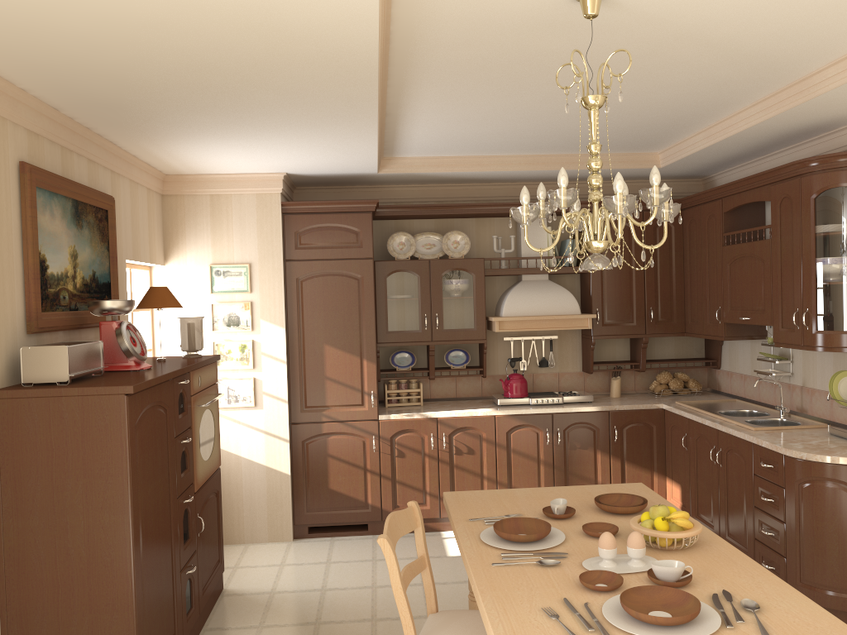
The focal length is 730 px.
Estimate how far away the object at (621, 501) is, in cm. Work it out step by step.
Opposite edges: (595, 500), (646, 500)
Real size ≈ 20.3 cm
Size in the image = 646 − 595 = 51 px
Distance = focal length × real size ÷ size in the image = 730 × 20.3 ÷ 51 = 290.6 cm
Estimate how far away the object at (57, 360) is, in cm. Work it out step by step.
Opposite edges: (20, 366), (103, 362)
Real size ≈ 33.2 cm
Size in the image = √((103 − 20)² + (366 − 362)²) = 83 px
Distance = focal length × real size ÷ size in the image = 730 × 33.2 ÷ 83 = 292.0 cm
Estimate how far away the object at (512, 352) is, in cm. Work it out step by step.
Opposite edges: (514, 340), (511, 367)
Real size ≈ 21.1 cm
Size in the image = √((514 − 511)² + (367 − 340)²) = 27 px
Distance = focal length × real size ÷ size in the image = 730 × 21.1 ÷ 27 = 570.5 cm
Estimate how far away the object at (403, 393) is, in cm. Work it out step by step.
Opposite edges: (384, 393), (422, 393)
Real size ≈ 28.4 cm
Size in the image = 422 − 384 = 38 px
Distance = focal length × real size ÷ size in the image = 730 × 28.4 ÷ 38 = 545.6 cm
